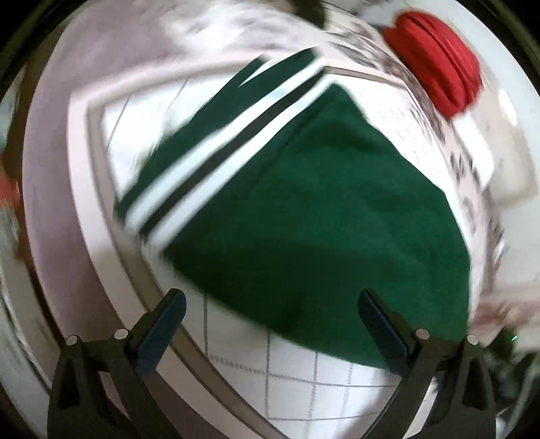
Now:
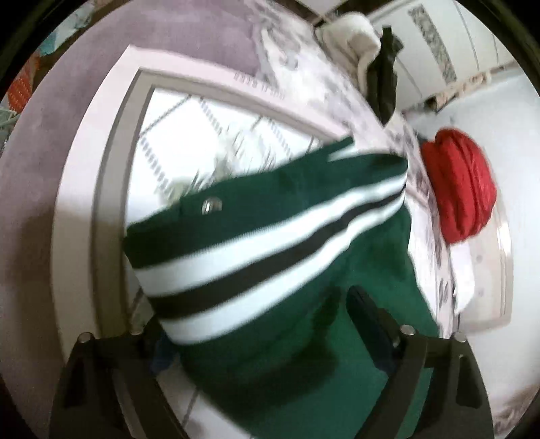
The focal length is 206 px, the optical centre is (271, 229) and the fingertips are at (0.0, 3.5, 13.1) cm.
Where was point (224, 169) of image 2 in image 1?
[170, 129]
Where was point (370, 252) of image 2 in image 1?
[314, 137]
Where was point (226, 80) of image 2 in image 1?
[149, 71]
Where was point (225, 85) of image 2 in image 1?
[149, 76]
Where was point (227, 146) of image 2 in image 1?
[167, 113]
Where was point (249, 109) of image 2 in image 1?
[176, 79]
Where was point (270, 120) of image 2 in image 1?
[195, 78]
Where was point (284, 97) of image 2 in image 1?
[201, 55]
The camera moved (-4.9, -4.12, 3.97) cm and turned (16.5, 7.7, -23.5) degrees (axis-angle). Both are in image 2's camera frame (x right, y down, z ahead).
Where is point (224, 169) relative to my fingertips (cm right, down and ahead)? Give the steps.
Match in image 1: (170, 129)
Lens distortion: too large to triangulate
Estimated depth ≈ 13.8 cm
Right of the camera ≈ -3.3 cm
Down from the camera ≈ -4.2 cm
Offset = (right, down, depth) - fingertips = (-3.3, -4.2, 13.8) - (0.0, 3.5, 13.1) = (-3.3, -7.7, 0.7) cm
Is that point where the fingertips would close? no
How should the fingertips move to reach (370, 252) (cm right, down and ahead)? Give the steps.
Match in image 1: (314, 137)
Lens distortion: small
Without the rotation = (314, 137) rotated by (-16.5, -7.7, 23.5) degrees = (303, 218)
Shift in x = 303 - 370 = -67 px
Pixels from centre = 303 - 271 = 32 px
Depth = (focal length * move right - pixels from centre * move ahead) / shift = (206 * (-4.9) - 32 * 3.97) / (-67) = (-1009.4 - 127.04) / (-67) = -1136.44 / (-67) = 17.0 cm
Right of the camera ≈ 8.9 cm
Down from the camera ≈ 2.2 cm
Offset = (right, down, depth) - fingertips = (8.9, 2.2, 17.0) - (0.0, 3.5, 13.1) = (8.9, -1.3, 3.9) cm
Is that point where the fingertips would close? no
